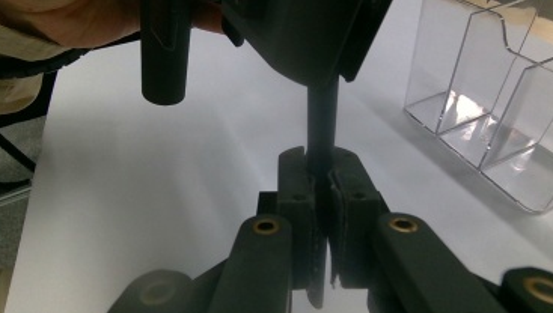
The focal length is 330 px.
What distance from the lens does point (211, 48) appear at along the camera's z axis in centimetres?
39.8

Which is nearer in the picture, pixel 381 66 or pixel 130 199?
pixel 130 199

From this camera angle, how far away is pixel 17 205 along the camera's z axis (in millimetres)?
1250

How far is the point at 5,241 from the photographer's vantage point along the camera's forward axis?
1.141 m

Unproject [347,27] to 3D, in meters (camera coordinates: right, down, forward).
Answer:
(0.014, -0.025, 0.062)

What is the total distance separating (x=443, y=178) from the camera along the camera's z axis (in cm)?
21.9

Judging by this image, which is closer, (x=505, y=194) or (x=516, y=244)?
(x=516, y=244)

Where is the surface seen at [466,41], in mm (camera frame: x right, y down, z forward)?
(114, -69, 190)

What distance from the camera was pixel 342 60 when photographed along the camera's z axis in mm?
70

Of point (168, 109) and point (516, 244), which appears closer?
point (516, 244)

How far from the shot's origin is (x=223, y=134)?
0.916ft

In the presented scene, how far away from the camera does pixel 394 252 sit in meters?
0.061

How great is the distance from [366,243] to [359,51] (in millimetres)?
43

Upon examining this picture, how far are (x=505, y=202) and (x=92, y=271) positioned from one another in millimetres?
260

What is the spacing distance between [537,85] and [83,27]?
236 millimetres

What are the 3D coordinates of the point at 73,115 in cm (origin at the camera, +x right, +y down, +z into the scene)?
(-20.2, -4.1, 33.0)

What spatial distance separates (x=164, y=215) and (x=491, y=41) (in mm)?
226

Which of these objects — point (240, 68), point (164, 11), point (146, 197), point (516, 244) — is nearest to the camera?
point (164, 11)

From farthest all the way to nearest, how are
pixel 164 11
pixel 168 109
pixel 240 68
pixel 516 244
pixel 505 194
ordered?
pixel 240 68 → pixel 168 109 → pixel 505 194 → pixel 516 244 → pixel 164 11

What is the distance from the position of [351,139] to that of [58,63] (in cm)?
20.4

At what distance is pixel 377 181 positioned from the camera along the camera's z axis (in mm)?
224

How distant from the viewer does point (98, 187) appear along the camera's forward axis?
0.252 metres

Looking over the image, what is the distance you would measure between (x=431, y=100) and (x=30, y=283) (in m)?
0.291
